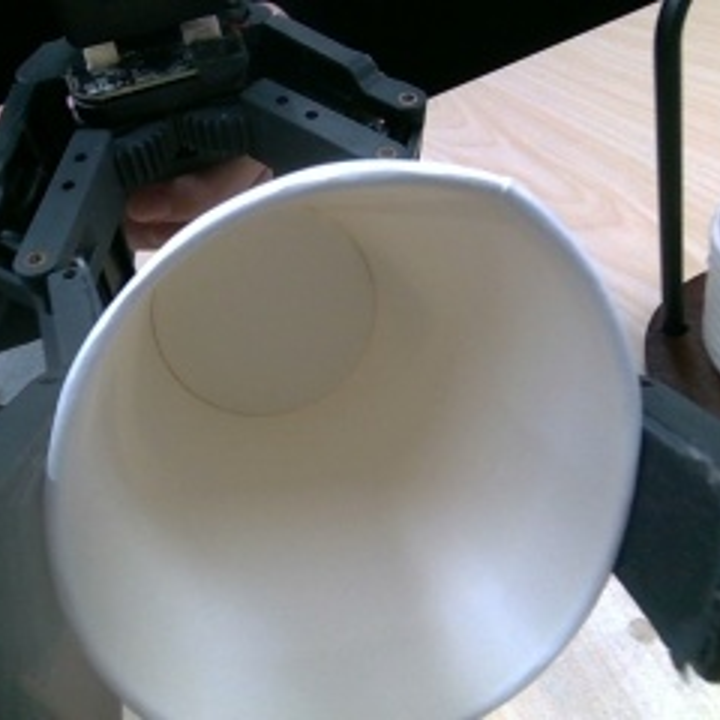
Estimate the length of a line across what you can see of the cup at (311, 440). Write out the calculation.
Real size: about 6.7 cm
Endpoints: (52, 440), (637, 440)
Size in pixels = 637 - 52 = 585 px
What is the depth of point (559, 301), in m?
0.079
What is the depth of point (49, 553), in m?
0.070
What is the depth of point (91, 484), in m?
0.080
